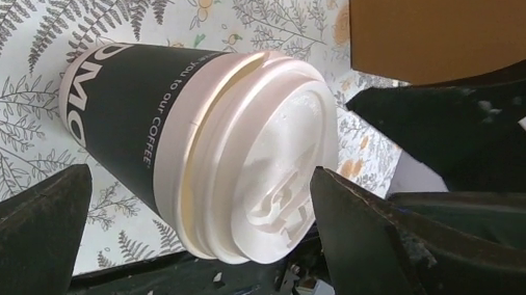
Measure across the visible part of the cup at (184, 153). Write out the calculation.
Real span ≈ 12.1 cm
Edge pixels: (85, 148), (335, 162)
Apparent span = √((335 − 85)² + (162 − 148)²) = 250 px
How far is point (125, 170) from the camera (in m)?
0.171
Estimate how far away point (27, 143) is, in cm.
21.5
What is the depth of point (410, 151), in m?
0.231
